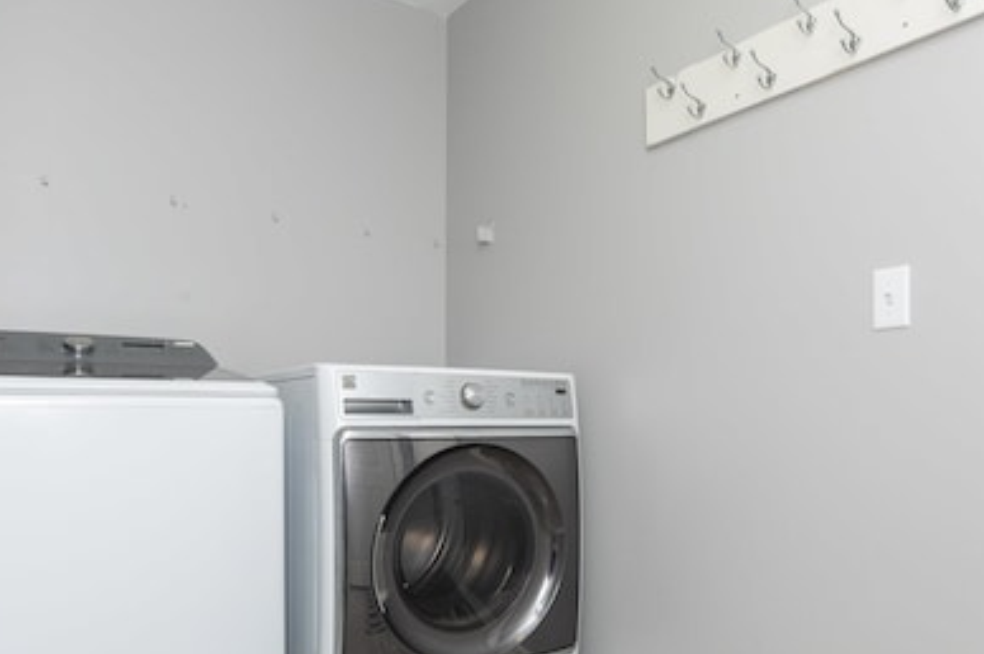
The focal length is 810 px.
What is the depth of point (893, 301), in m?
1.58
